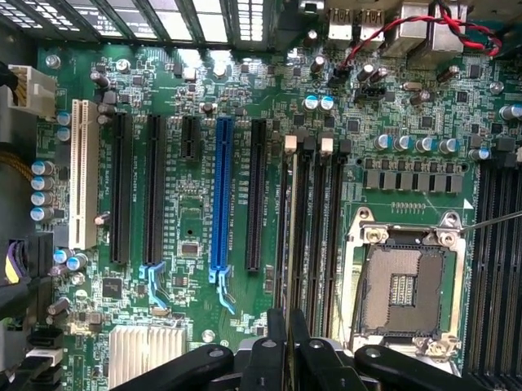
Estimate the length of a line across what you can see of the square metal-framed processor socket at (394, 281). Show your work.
True size ≈ 7.9 cm
Edge pixels: (342, 278), (463, 286)
Size in the image = √((463 − 342)² + (286 − 278)²) = 121 px
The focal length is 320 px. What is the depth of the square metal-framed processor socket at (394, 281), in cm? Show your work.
Distance = focal length × true size ÷ size in the image = 320 × 7.9 ÷ 121 = 20.9 cm
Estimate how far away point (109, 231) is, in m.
0.193
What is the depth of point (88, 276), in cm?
20.0
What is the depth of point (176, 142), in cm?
19.7
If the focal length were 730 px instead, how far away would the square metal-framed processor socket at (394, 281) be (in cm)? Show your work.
Distance = focal length × true size ÷ size in the image = 730 × 7.9 ÷ 121 = 47.7 cm
